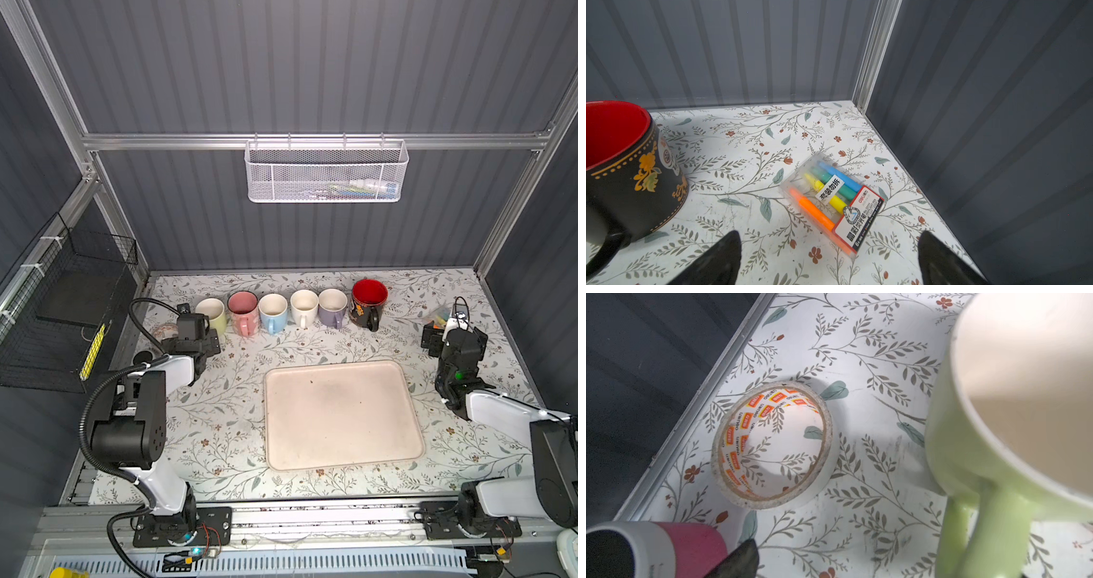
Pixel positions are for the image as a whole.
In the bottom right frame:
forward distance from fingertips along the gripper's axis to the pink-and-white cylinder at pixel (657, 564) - 5 millimeters
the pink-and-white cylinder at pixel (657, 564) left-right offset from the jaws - Left 100 millimeters
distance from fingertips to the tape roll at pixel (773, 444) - 118 millimeters
